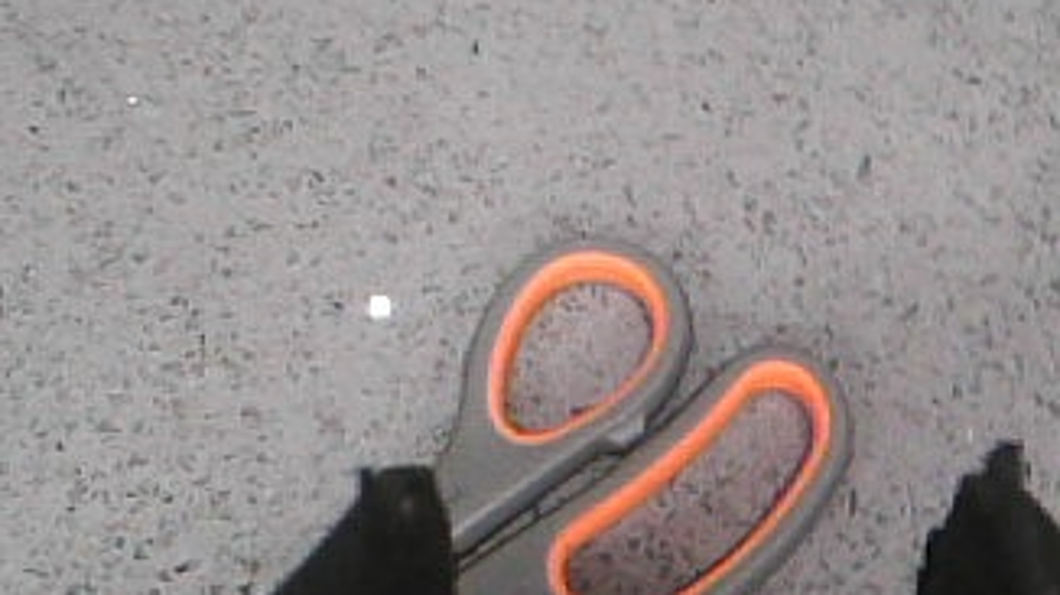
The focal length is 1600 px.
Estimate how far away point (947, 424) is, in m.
0.321
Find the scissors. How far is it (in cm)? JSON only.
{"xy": [538, 495], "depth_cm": 29.7}
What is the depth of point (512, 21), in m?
0.360
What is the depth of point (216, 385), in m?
0.312
